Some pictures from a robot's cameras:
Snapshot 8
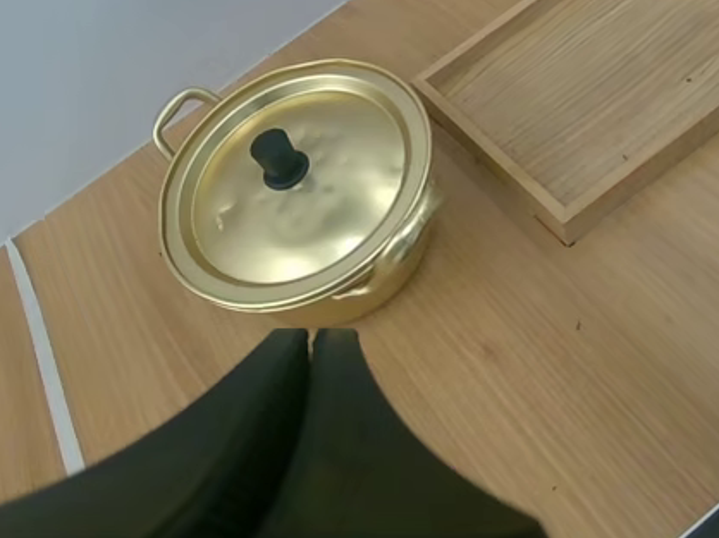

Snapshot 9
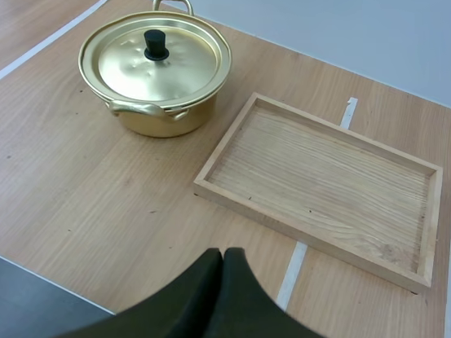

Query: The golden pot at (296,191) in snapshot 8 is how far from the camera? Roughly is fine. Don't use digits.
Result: fourteen inches
